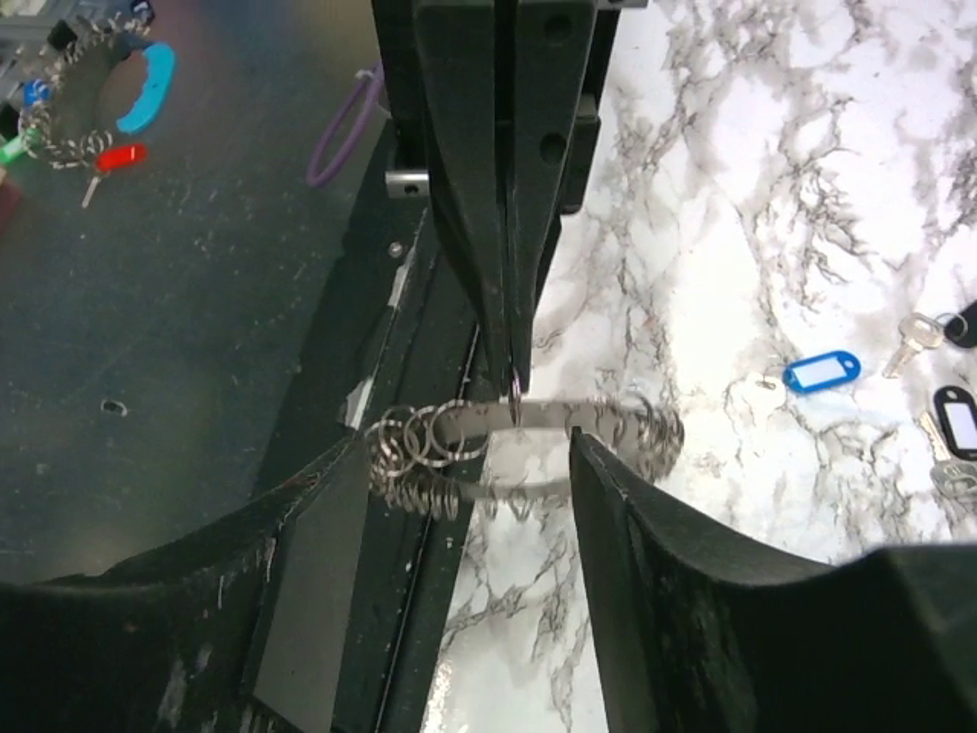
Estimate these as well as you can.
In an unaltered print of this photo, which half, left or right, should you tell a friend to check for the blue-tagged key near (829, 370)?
Right.
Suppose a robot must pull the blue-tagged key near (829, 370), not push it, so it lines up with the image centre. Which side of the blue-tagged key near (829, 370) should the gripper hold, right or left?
Left.
